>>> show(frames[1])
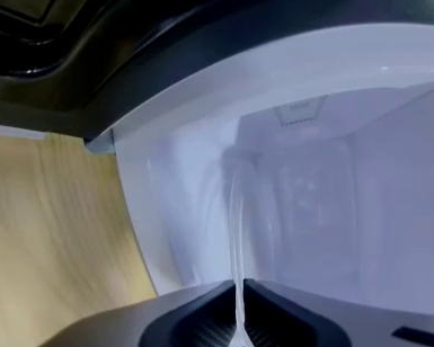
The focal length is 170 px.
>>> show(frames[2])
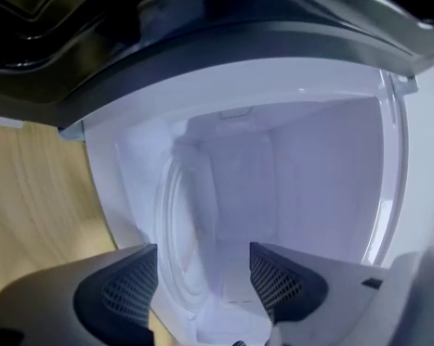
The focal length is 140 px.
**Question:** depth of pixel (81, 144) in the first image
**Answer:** 9.6 cm

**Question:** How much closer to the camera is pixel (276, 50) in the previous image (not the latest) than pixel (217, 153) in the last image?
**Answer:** 29.0 cm

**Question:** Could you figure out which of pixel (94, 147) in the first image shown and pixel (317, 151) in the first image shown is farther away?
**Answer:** pixel (317, 151) in the first image shown

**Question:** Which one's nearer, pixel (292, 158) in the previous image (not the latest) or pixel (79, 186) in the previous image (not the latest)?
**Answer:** pixel (79, 186) in the previous image (not the latest)

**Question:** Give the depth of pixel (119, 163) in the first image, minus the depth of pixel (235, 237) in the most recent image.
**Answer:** -26.3 cm

